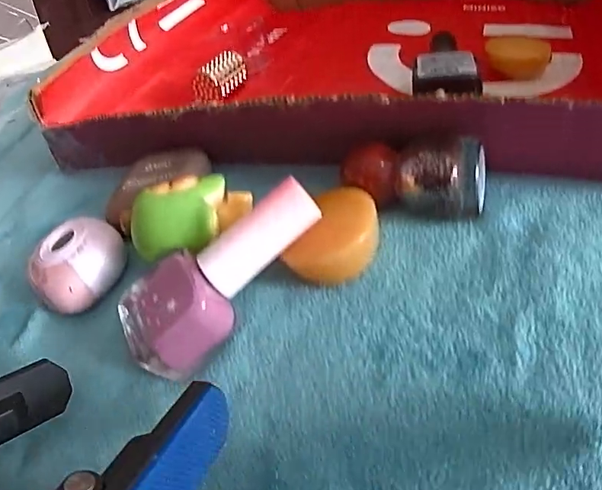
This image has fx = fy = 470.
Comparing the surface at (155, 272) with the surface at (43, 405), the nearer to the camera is the surface at (43, 405).
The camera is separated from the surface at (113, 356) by 6.5 inches.
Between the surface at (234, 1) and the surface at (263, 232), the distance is 13.6 inches.
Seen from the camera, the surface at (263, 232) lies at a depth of 5.9 inches.
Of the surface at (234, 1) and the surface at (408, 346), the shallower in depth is the surface at (408, 346).
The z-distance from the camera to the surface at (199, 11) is 15.0 inches.
